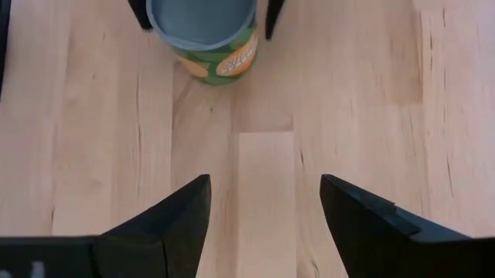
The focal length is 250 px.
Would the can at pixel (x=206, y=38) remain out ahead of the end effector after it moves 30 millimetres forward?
Yep.
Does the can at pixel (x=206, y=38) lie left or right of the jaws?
Left.
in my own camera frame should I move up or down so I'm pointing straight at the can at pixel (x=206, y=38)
Up.
